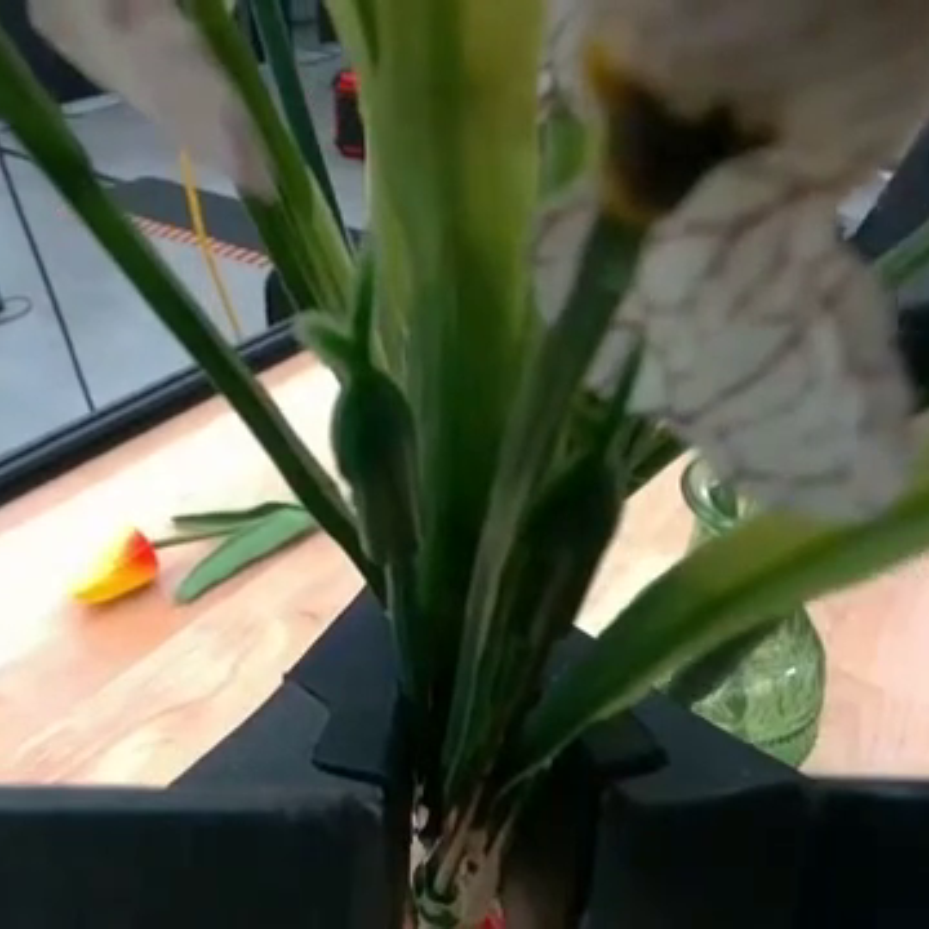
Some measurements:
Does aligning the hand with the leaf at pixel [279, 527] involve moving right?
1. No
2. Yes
1
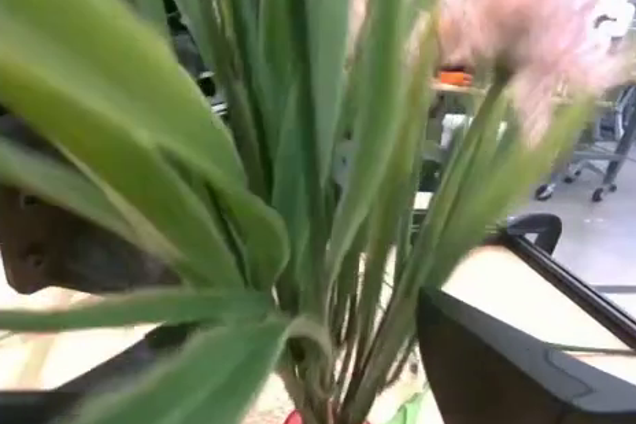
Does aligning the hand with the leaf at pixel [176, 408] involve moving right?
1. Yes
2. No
2
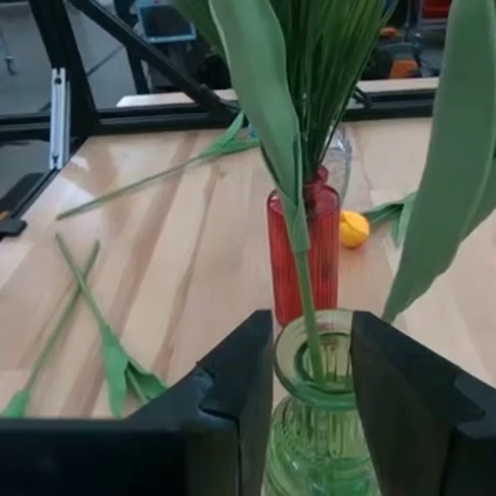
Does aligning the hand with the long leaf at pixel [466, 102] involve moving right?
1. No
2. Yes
2
